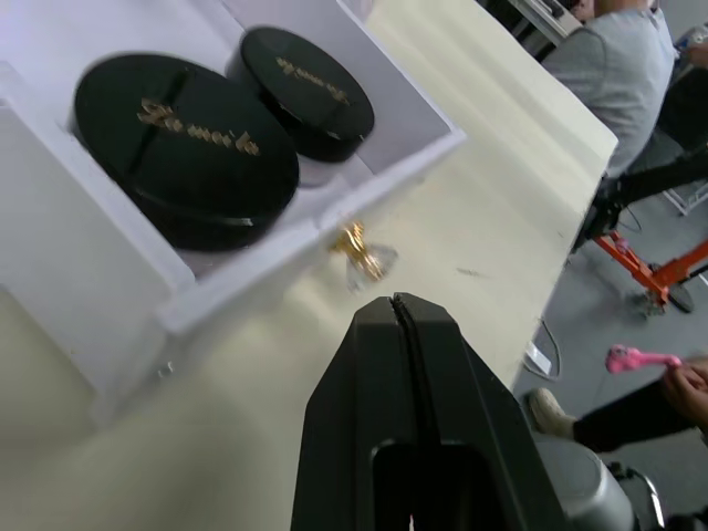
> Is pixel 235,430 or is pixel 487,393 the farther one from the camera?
Pixel 235,430 is the more distant one.
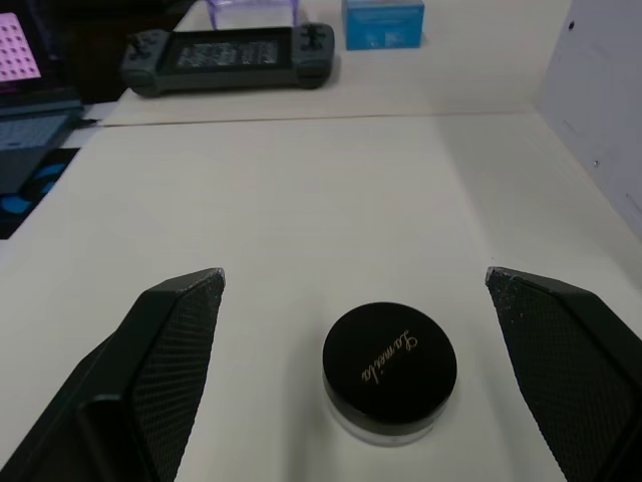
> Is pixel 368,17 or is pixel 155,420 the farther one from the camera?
Pixel 368,17 is the more distant one.
